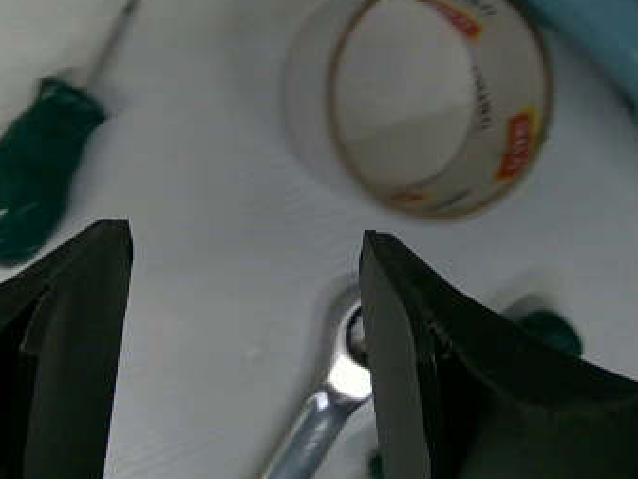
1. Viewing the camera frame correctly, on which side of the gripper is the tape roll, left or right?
right
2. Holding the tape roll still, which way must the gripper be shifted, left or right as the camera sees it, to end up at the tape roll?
right
